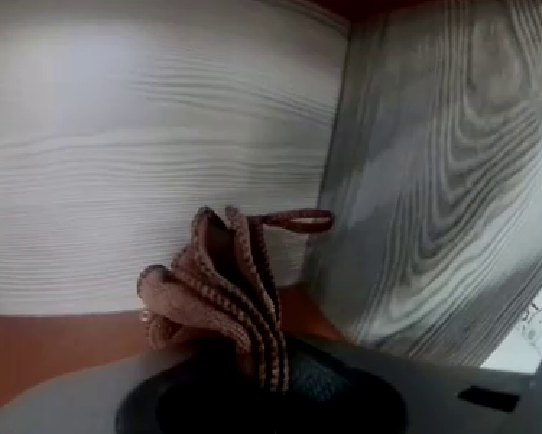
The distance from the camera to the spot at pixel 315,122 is 13.4 cm.
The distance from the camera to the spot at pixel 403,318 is 10.0 cm.
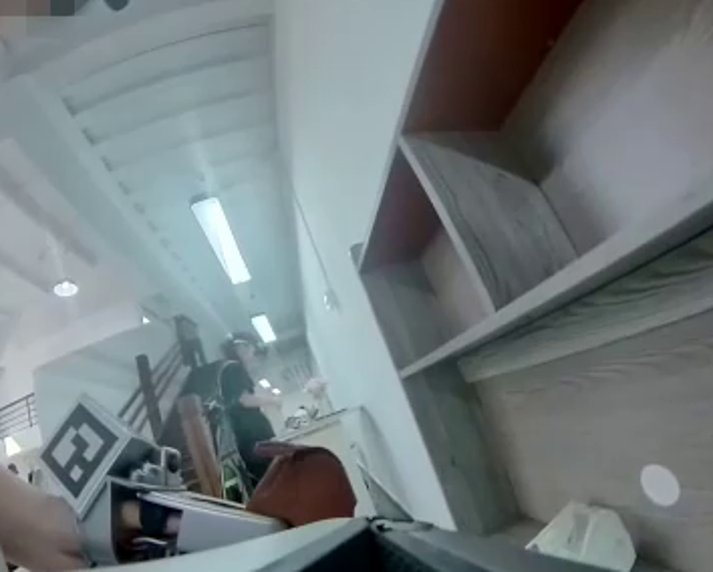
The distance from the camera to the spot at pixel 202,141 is 192.3 cm.
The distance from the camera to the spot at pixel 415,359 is 52.5 cm.
